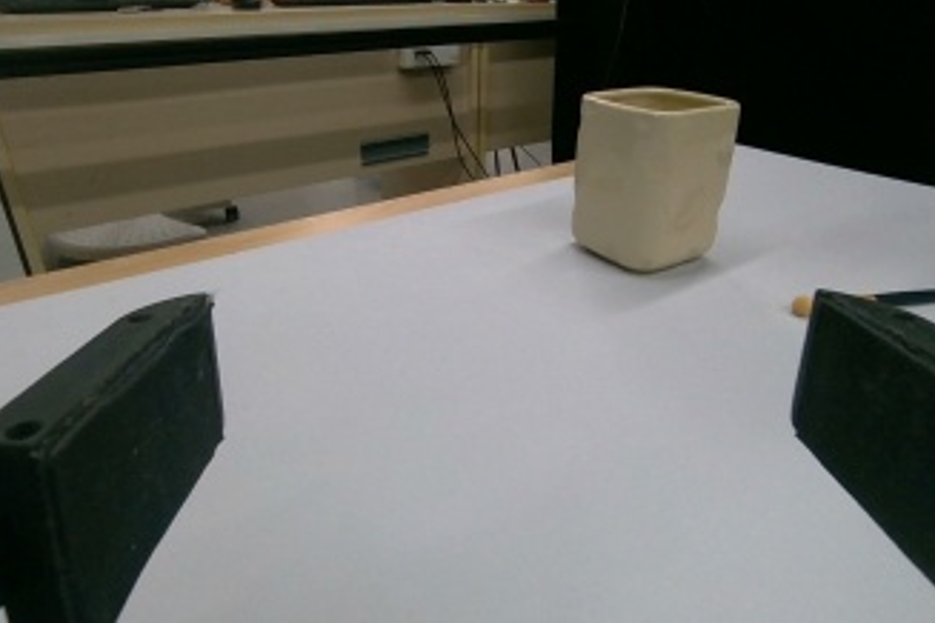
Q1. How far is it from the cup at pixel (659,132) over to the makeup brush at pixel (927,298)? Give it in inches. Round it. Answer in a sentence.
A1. The distance separating the cup at pixel (659,132) and the makeup brush at pixel (927,298) is roughly 8 inches.

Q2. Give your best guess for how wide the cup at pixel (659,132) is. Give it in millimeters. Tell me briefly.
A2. In reality, the cup at pixel (659,132) is 98 millimeters wide.

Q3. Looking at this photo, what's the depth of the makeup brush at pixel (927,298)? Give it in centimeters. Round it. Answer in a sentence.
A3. The z-distance from the camera to the makeup brush at pixel (927,298) is 38 centimeters.

